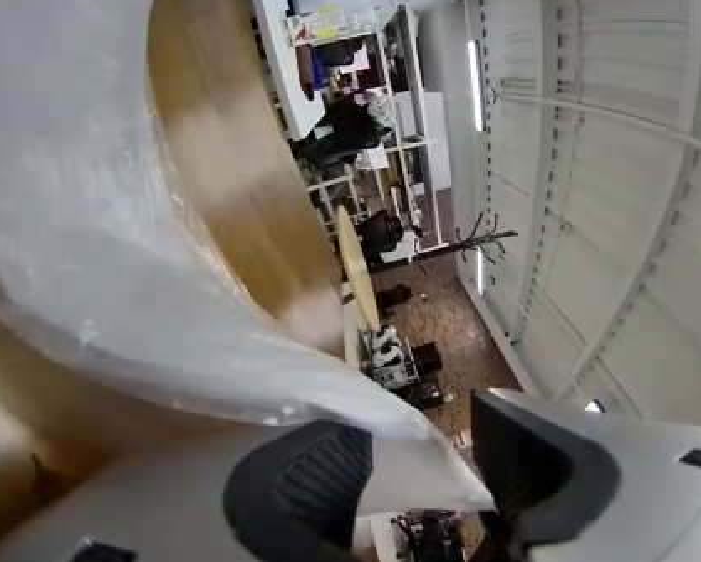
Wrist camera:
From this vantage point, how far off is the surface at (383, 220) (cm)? 242.0 cm
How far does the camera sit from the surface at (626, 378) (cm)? 140.1 cm
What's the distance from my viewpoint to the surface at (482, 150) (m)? 2.908 m
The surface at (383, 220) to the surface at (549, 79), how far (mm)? 2040 mm
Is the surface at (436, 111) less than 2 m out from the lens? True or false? false
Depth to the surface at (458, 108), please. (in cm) 277.1 cm
